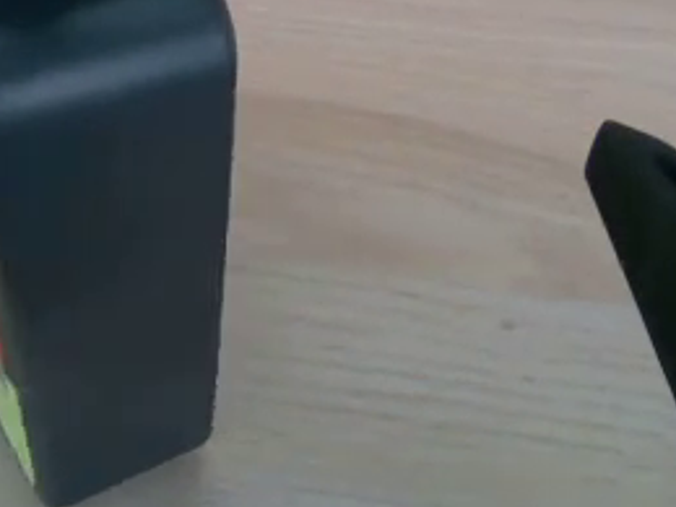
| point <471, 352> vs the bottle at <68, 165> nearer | The bottle at <68, 165>. |
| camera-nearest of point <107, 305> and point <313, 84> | Point <107, 305>. |
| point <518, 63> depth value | 28 centimetres. |
